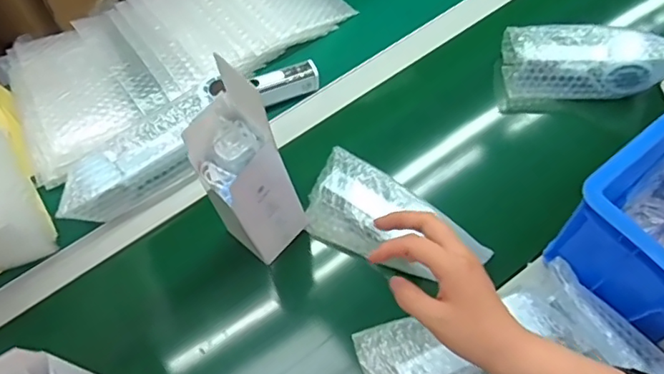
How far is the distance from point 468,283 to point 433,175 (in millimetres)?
328

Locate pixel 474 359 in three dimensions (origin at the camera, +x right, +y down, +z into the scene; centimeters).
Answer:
(9.8, 11.8, 37.9)

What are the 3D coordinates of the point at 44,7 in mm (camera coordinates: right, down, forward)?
(-571, -356, 1100)

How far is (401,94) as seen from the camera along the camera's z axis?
3.944 ft

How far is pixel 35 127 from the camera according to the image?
699mm

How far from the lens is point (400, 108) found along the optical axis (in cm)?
121.0

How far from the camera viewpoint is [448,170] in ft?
2.28

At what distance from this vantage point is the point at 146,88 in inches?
28.69

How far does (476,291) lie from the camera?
0.38m

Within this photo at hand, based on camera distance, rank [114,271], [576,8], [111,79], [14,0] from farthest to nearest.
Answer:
[576,8] > [14,0] > [114,271] > [111,79]

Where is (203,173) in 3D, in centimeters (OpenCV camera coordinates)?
(-12.7, -1.4, 54.7)

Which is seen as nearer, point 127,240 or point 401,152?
point 127,240

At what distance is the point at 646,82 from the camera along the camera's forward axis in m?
0.69

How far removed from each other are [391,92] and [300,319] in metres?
0.60

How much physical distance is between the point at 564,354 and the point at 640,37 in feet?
1.57

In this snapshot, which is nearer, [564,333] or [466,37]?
[564,333]

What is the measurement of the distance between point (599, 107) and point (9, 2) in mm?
1107

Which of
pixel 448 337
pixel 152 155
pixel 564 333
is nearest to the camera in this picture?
pixel 448 337

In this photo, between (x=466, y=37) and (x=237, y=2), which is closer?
(x=237, y=2)

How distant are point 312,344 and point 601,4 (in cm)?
125.4

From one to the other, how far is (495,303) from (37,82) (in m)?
0.64

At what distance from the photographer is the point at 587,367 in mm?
380

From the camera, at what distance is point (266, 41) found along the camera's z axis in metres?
0.74
